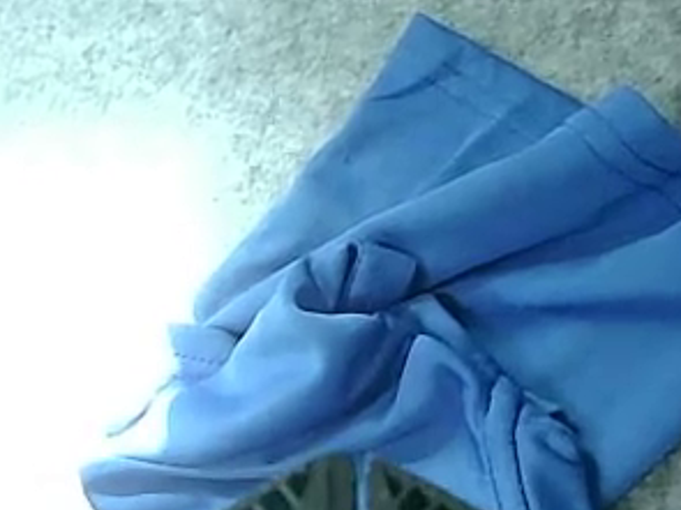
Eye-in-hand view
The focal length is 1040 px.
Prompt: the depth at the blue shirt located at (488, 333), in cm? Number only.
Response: 29.3

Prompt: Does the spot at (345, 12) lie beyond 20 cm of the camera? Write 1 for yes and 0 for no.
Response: 1

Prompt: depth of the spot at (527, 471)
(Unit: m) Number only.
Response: 0.256

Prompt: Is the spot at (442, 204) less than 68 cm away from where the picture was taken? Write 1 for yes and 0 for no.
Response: 1

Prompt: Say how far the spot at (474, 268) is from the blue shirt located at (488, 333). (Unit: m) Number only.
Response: 0.019

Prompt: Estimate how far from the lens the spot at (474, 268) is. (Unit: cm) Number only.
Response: 29.7

